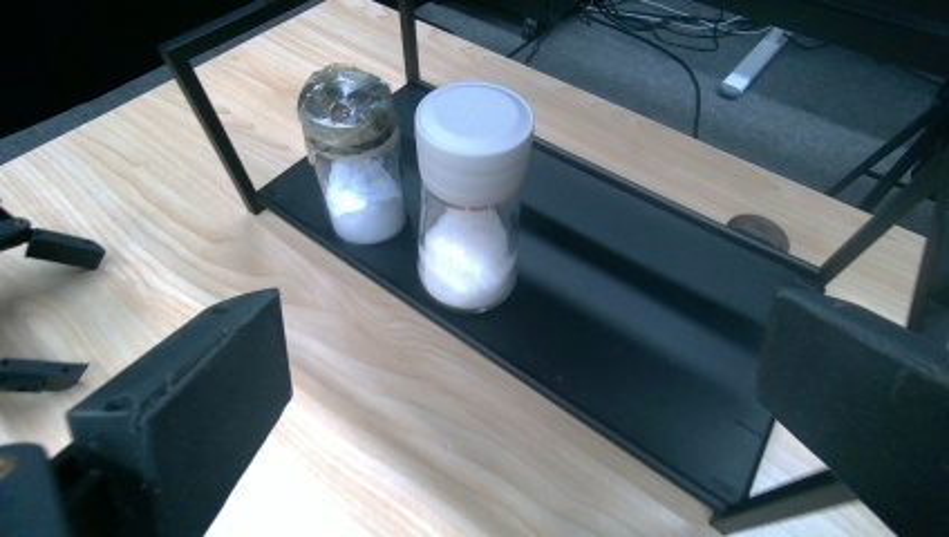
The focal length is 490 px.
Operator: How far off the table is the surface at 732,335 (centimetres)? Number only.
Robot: 1.6
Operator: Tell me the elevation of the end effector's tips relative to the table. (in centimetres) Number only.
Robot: 20.3
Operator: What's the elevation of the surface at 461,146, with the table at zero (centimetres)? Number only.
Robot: 15.1
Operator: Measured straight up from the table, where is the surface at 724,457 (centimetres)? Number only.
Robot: 1.6
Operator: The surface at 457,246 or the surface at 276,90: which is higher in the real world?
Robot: surface at 457,246
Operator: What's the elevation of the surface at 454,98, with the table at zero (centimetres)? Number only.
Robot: 15.3
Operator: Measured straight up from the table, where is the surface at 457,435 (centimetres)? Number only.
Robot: 0.0
